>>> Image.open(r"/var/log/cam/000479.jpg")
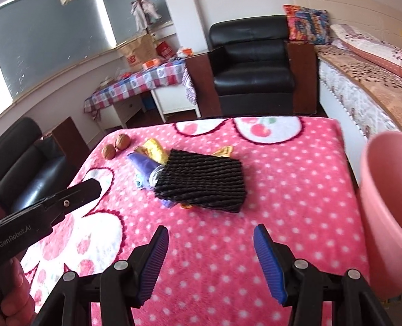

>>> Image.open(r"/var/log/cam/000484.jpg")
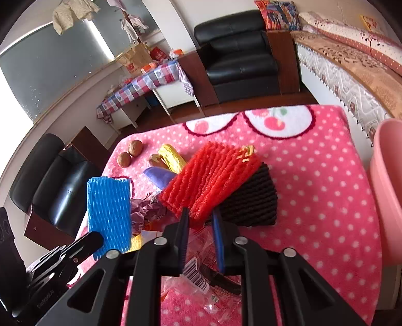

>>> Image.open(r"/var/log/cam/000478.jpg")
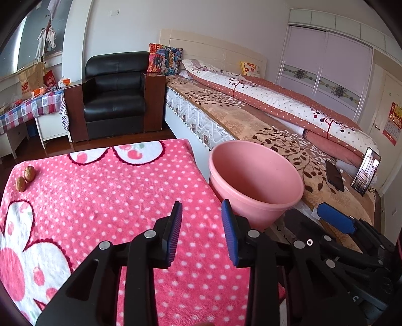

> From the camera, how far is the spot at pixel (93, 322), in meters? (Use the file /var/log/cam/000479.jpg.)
0.122
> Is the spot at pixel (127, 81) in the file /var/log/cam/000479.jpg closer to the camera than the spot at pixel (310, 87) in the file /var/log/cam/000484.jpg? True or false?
False
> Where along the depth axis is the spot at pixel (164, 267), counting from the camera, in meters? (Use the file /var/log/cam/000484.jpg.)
0.060
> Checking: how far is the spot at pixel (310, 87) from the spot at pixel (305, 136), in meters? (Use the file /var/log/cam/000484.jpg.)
1.025
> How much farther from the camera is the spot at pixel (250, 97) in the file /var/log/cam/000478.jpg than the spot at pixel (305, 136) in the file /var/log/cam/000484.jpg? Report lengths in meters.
0.577
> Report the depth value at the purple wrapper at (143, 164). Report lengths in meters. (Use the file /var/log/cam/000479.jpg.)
0.240
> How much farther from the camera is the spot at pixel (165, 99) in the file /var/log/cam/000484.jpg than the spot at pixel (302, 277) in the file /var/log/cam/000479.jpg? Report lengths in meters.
1.457
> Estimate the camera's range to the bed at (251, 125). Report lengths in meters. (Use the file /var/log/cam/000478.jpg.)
0.576
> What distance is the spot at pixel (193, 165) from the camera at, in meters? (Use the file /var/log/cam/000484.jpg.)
0.150
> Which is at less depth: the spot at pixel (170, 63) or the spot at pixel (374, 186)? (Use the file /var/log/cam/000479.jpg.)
spot at pixel (374, 186)
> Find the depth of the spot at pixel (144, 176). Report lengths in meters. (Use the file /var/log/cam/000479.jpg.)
0.235
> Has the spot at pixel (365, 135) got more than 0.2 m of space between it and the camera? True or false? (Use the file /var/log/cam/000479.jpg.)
True
